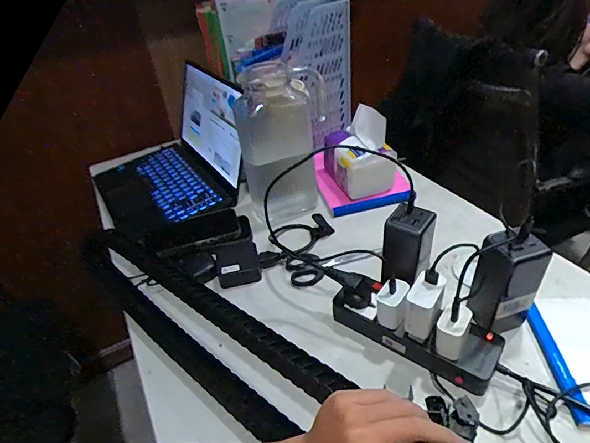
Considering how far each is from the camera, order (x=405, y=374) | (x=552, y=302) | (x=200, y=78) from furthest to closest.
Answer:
1. (x=200, y=78)
2. (x=552, y=302)
3. (x=405, y=374)

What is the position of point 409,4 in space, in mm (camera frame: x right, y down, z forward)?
(373, -707, 1270)

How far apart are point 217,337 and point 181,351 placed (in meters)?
0.074

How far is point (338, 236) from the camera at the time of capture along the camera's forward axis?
0.695m

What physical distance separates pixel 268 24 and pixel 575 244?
109.5cm

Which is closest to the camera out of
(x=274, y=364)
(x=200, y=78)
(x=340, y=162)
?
(x=274, y=364)

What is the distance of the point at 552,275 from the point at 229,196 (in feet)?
1.854

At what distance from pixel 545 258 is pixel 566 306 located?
5.44 inches

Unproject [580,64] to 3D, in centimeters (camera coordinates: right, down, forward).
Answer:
(84.6, -46.4, 115.2)

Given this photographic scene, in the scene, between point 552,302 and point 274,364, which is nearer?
point 274,364

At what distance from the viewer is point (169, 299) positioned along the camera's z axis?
2.009 feet

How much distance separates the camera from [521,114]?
882 millimetres

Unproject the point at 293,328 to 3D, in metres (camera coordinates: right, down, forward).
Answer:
(-0.003, 0.146, 0.532)

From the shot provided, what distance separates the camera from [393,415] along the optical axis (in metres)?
0.300

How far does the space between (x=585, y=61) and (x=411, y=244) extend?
1093 millimetres

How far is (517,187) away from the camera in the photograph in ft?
3.210

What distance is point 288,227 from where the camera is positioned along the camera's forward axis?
0.706 meters

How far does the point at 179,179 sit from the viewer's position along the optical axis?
844 mm

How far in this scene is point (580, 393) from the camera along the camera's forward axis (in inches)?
16.27

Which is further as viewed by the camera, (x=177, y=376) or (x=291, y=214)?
(x=291, y=214)

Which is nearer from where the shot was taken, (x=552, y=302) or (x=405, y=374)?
(x=405, y=374)

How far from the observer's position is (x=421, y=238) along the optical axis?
47.3cm

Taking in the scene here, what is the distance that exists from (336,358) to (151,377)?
0.238m
